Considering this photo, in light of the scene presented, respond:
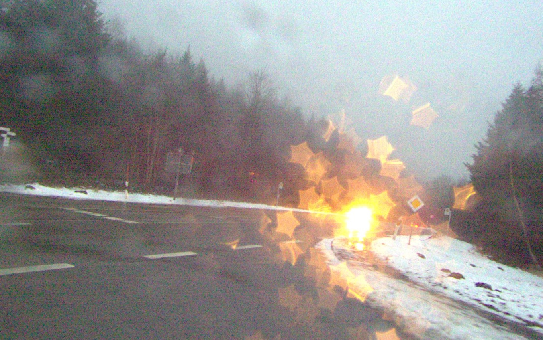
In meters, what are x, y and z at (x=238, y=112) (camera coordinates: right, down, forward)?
(-4.10, -6.99, 50.37)

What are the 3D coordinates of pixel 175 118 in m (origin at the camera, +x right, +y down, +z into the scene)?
(-7.63, -3.91, 31.76)

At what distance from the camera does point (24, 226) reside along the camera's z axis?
8.81 m

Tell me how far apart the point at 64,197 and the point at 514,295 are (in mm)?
18326

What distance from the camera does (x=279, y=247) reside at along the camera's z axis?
37.5 ft

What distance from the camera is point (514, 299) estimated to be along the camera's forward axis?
25.1 feet

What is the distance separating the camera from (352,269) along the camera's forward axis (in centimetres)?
887

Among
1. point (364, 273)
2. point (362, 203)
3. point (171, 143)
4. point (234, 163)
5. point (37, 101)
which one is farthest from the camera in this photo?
point (234, 163)

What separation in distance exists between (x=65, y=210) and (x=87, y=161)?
2280 cm

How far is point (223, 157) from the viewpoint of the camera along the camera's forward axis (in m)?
50.6

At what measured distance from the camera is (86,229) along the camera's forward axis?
9.68 metres

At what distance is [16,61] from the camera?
30.1 metres

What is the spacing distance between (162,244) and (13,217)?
4151mm

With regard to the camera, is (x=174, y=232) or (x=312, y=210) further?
(x=312, y=210)

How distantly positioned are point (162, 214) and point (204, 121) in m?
23.3

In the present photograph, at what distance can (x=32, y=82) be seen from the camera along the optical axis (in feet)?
106

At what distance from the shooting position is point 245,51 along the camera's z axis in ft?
5.45

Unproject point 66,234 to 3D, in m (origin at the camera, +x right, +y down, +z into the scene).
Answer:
(-4.44, 1.36, 8.57)

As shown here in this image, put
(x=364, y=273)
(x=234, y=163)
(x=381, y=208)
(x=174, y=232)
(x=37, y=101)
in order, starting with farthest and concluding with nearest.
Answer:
(x=234, y=163) → (x=37, y=101) → (x=381, y=208) → (x=174, y=232) → (x=364, y=273)

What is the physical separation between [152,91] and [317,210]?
41.3 m

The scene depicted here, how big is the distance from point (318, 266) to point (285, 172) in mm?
53063

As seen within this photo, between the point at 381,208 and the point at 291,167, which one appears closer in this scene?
the point at 381,208

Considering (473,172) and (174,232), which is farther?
(473,172)
